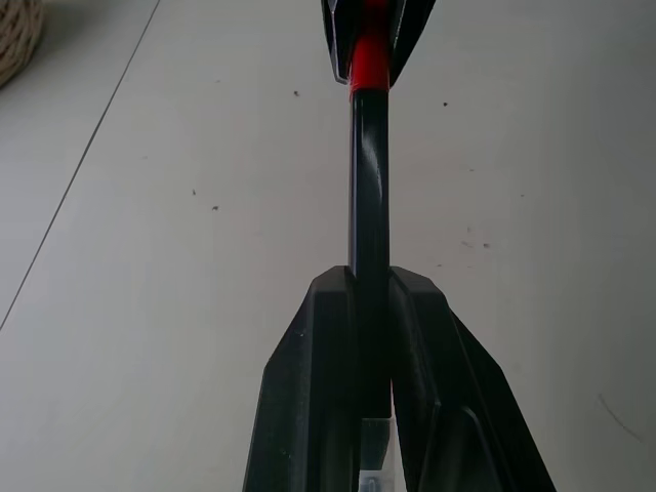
Operator: In this photo, does the marker at (367, 185) lie less than 22 cm from the point the shot was taken from? Answer yes or no.
Robot: Yes
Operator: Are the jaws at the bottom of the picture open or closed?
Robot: Closed on an object
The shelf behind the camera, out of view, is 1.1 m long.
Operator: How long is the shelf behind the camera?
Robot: The shelf behind the camera is 1.1 m long.
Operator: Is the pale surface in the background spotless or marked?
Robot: It is marked with a few small dark specks and scuffs.
Operator: Quick one: how much further out is the point at (47, 62) than the point at (415, 373)? Round it.
Robot: 27 cm
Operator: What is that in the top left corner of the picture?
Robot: Part of a tan, woven-looking object
Operator: Tell me how far into the scene the point at (301, 315) sits, measured from the camera. Round it.
Robot: 7 cm
